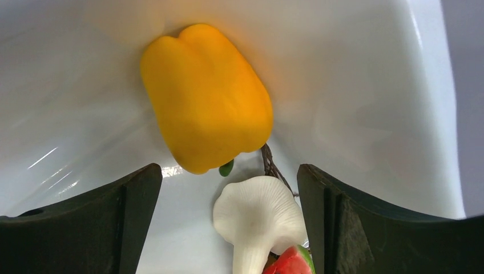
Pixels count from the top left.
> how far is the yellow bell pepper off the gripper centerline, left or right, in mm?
9 millimetres left
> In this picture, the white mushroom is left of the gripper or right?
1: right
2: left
1
